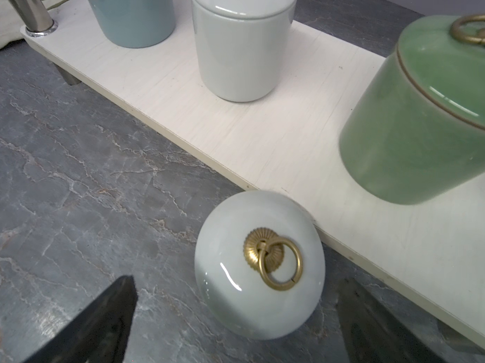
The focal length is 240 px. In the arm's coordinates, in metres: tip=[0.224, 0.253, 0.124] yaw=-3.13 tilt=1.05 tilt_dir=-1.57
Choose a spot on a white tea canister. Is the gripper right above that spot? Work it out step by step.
White tea canister: pixel (258, 254)
Going straight down, the gripper lands at: (233, 298)
Error right in the picture ≈ 0.012 m
Error up in the picture ≈ 0.018 m
Picture right, in the arm's axes = (cos(yaw), sin(yaw)) = (cos(-3.13), sin(-3.13)) = (-1.000, -0.012)
Picture up, in the arm's axes = (-sin(yaw), cos(yaw)) = (0.012, -1.000)
Move = error right × picture right + error up × picture up = 0.012 × (-1.000, -0.012) + 0.018 × (0.012, -1.000) = (-0.012, -0.018) m
New position = tip + move = (0.224, 0.253) + (-0.012, -0.018) = (0.212, 0.235) m
Distance to move = √((-0.012)² + (-0.018)²) = 0.022 m
Lined up (within 0.02 m)? 0.022 ≥ 0.02, so no
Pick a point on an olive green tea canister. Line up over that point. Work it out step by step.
Olive green tea canister: pixel (463, 100)
Going straight down, the gripper lands at: (233, 298)
Error right in the picture ≈ 0.099 m
Error up in the picture ≈ 0.067 m
Picture right, in the arm's axes = (cos(yaw), sin(yaw)) = (cos(-3.13), sin(-3.13)) = (-1.000, -0.012)
Picture up, in the arm's axes = (-sin(yaw), cos(yaw)) = (0.012, -1.000)
Move = error right × picture right + error up × picture up = 0.099 × (-1.000, -0.012) + 0.067 × (0.012, -1.000) = (-0.098, -0.068) m
New position = tip + move = (0.224, 0.253) + (-0.098, -0.068) = (0.126, 0.185) m
Distance to move = √((-0.098)² + (-0.068)²) = 0.119 m
Lined up before moving (within 0.02 m)? 0.119 ≥ 0.02, so no
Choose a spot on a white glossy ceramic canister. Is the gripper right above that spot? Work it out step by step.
White glossy ceramic canister: pixel (242, 4)
Going straight down, the gripper lands at: (233, 298)
Error right in the picture ≈ 0.003 m
Error up in the picture ≈ 0.144 m
Picture right, in the arm's axes = (cos(yaw), sin(yaw)) = (cos(-3.13), sin(-3.13)) = (-1.000, -0.012)
Picture up, in the arm's axes = (-sin(yaw), cos(yaw)) = (0.012, -1.000)
Move = error right × picture right + error up × picture up = 0.003 × (-1.000, -0.012) + 0.144 × (0.012, -1.000) = (-0.001, -0.144) m
New position = tip + move = (0.224, 0.253) + (-0.001, -0.144) = (0.223, 0.109) m
Distance to move = √((-0.001)² + (-0.144)²) = 0.144 m
Lined up (within 0.02 m)? 0.144 ≥ 0.02, so no
